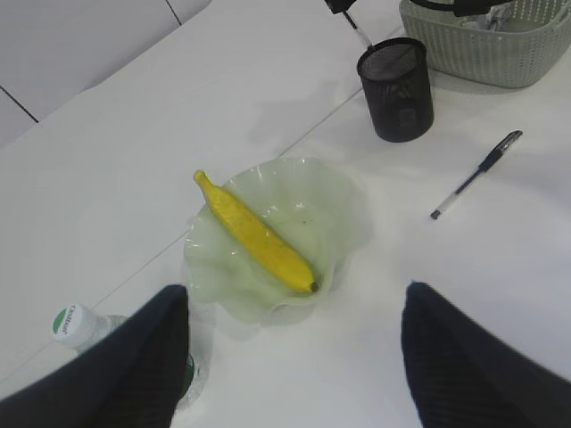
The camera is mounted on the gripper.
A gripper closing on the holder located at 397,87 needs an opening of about 7.9 cm.
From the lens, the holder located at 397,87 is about 52.7 cm away.
